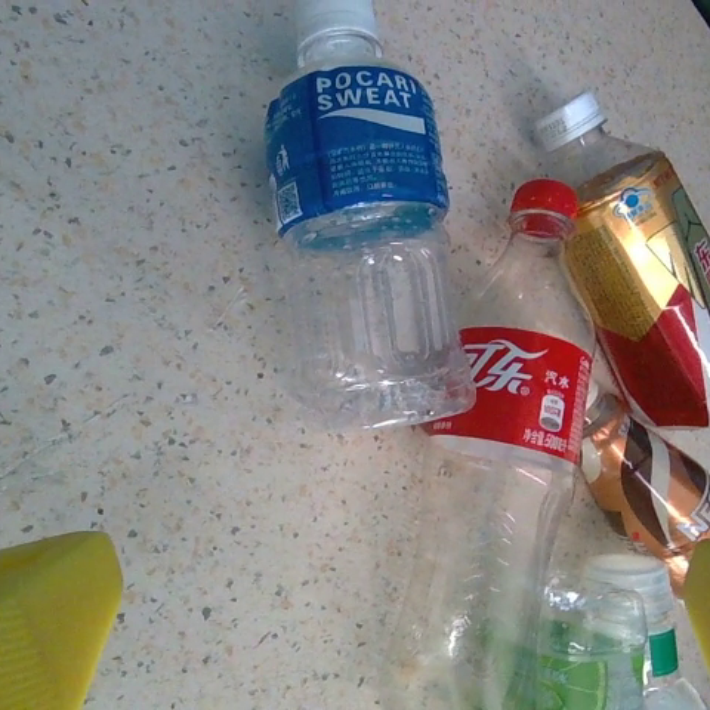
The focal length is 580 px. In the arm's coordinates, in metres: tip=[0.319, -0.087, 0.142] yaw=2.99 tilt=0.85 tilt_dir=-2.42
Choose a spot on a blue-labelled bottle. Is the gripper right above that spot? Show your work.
Blue-labelled bottle: at (352, 139)
Spot straight below the gripper: (181, 496)
Error right in the image ≈ 0.031 m
Error up in the image ≈ 0.114 m
Image right, in the arm's axes = (cos(yaw), sin(yaw)) = (cos(2.99), sin(2.99)) = (-0.989, 0.151)
Image up, in the arm's axes = (-sin(yaw), cos(yaw)) = (-0.151, -0.989)
Move = error right * image right + error up * image up = 0.031 * (-0.989, 0.151) + 0.114 * (-0.151, -0.989) = (-0.048, -0.108) m
Goal = tip + move = (0.319, -0.087) + (-0.048, -0.108) = (0.271, -0.195) m
Length of the move = sqrt((-0.048)^2 + (-0.108)^2) = 0.118 m
Lined up (within 0.02 m)? 0.118 >= 0.02, so no
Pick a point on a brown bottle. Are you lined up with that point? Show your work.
Brown bottle: at (661, 502)
Spot straight below the gripper: (181, 496)
Error right in the image ≈ 0.213 m
Error up in the image ≈ -0.010 m
Image right, in the arm's axes = (cos(yaw), sin(yaw)) = (cos(2.99), sin(2.99)) = (-0.989, 0.151)
Image up, in the arm's axes = (-sin(yaw), cos(yaw)) = (-0.151, -0.989)
Move = error right * image right + error up * image up = 0.213 * (-0.989, 0.151) + (-0.010) * (-0.151, -0.989) = (-0.209, 0.042) m
Goal = tip + move = (0.319, -0.087) + (-0.209, 0.042) = (0.110, -0.045) m
Length of the move = sqrt((-0.209)^2 + 0.042^2) = 0.213 m
Lined up (within 0.02 m)? 0.213 >= 0.02, so no
